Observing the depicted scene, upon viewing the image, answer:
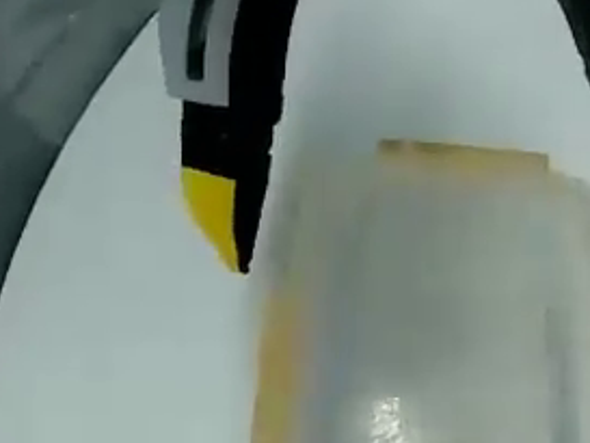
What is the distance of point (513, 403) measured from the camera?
0.547 feet

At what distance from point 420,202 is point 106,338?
181mm

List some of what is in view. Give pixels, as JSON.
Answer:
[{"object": "clear plastic food container", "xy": [444, 424]}]

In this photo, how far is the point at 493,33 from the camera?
0.310 m

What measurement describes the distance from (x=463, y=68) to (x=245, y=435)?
26.2 cm

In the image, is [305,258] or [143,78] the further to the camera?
[143,78]

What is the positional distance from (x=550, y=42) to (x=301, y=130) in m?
0.205

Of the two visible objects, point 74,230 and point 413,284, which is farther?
point 74,230

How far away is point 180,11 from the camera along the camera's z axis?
0.107m

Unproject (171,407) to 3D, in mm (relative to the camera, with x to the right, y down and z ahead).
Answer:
(-63, 81, 199)

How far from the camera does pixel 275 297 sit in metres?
0.218

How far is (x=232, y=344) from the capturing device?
0.209 metres

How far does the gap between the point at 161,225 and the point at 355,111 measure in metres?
0.133

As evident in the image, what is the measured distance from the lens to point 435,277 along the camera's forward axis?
0.206 metres

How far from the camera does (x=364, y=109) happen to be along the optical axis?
278mm

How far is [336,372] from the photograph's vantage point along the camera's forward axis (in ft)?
0.628

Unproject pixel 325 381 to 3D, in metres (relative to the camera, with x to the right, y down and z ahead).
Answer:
(0.012, 0.069, 0.191)

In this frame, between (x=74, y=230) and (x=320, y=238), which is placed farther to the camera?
(x=74, y=230)
